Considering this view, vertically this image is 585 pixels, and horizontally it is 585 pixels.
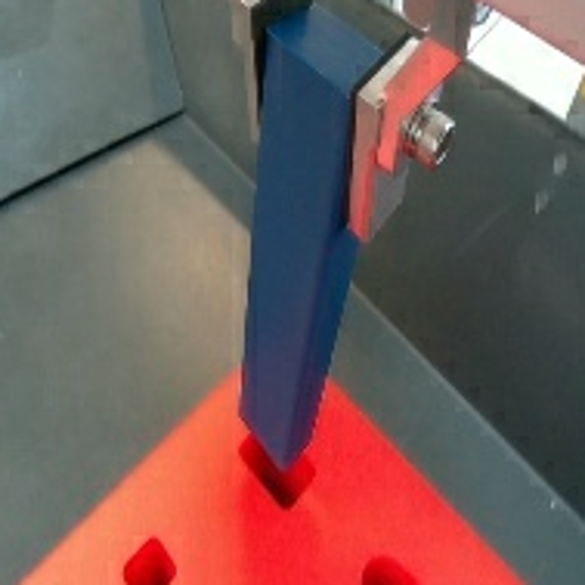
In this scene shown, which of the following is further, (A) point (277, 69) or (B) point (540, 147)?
(B) point (540, 147)

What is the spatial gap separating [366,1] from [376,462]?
0.23 m

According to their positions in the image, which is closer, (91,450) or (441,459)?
(91,450)

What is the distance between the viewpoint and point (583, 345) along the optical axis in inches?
11.04

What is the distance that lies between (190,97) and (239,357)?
228mm

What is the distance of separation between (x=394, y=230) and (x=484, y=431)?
12.0cm

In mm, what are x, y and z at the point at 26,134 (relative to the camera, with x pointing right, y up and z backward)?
(-223, 99, -400)

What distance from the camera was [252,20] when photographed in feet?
0.39

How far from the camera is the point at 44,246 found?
1.223 ft

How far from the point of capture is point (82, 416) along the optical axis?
30.5cm

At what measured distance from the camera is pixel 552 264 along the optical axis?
0.28 m

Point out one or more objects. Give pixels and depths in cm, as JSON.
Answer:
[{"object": "bar", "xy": [301, 255], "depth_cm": 15.2}, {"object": "red block", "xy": [252, 574], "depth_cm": 22.0}]

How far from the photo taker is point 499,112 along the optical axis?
11.07 inches

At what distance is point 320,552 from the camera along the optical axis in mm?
228

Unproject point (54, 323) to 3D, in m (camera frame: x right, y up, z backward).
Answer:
(-0.166, -0.016, -0.338)

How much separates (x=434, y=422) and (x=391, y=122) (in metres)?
0.25

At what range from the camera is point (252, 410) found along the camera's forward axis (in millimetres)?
219

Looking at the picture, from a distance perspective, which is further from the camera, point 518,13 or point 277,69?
point 277,69
